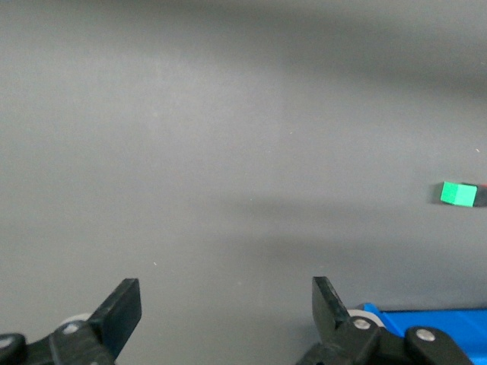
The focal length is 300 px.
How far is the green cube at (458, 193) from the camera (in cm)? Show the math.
Actual size ≈ 3.6 cm
Edge pixels: (457, 204), (460, 184)
Apparent size = √((460 − 457)² + (204 − 184)²) = 20 px
Depth = focal length × actual size / apparent size = 300 × 3.6 / 20 = 54.0 cm
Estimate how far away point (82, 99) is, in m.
0.48
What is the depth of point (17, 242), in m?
0.52
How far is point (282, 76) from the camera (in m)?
0.50
